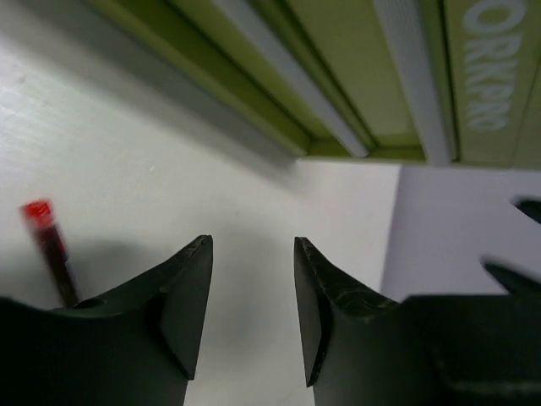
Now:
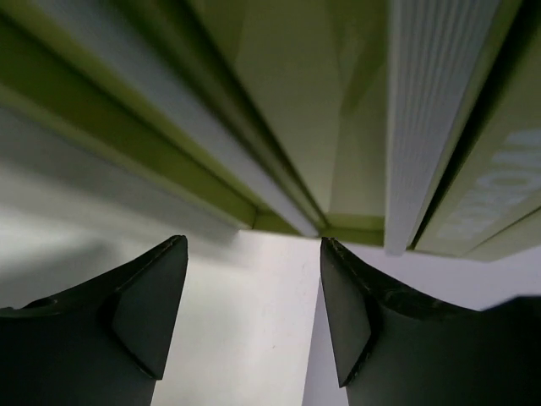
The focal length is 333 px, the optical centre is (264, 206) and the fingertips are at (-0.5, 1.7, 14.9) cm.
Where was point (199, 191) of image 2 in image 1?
[256, 107]
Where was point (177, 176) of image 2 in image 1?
[236, 89]
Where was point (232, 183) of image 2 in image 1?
[285, 104]
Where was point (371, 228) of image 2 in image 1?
[414, 144]
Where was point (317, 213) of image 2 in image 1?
[367, 134]
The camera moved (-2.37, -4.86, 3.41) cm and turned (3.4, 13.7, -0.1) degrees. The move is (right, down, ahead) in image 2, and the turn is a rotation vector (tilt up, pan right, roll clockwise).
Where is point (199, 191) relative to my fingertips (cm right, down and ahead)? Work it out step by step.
Same point in image 1: (256, 107)
Lens distortion: small
Without the rotation = (256, 107) rotated by (-3.4, -13.7, 0.1) degrees = (175, 125)
Shift in y = 125 - 191 = -66 px
Pixels from centre = 125 - 206 = -81 px
Depth = (focal length * move down - pixels from centre * move ahead) / shift = (333 * (-4.86) - (-81) * 3.41) / (-66) = (-1618.38 - (-276.21)) / (-66) = -1342.17 / (-66) = 20.3 cm
Right of the camera = (x - centre x) * depth / focal length = (199 - 264) * 20.3 / 333 = -4.0 cm
Down from the camera = (y - centre y) * depth / focal length = (191 - 206) * 20.3 / 333 = -0.9 cm
Offset = (right, down, depth) - fingertips = (-4.0, -0.9, 20.3) - (-0.5, 1.7, 14.9) = (-3.5, -2.6, 5.4) cm
Would the fingertips close on that exact spot? no
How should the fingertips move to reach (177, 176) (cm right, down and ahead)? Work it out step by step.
Same point in image 1: (236, 89)
Lens distortion: small
Without the rotation = (236, 89) rotated by (-3.4, -13.7, 0.1) degrees = (154, 105)
Shift in y = 105 - 176 = -71 px
Pixels from centre = 105 - 206 = -101 px
Depth = (focal length * move down - pixels from centre * move ahead) / shift = (333 * (-4.86) - (-101) * 3.41) / (-71) = (-1618.38 - (-344.41)) / (-71) = -1273.97 / (-71) = 17.9 cm
Right of the camera = (x - centre x) * depth / focal length = (177 - 264) * 17.9 / 333 = -4.7 cm
Down from the camera = (y - centre y) * depth / focal length = (176 - 206) * 17.9 / 333 = -1.6 cm
Offset = (right, down, depth) - fingertips = (-4.7, -1.6, 17.9) - (-0.5, 1.7, 14.9) = (-4.2, -3.3, 3.0) cm
Would the fingertips close on that exact spot? no
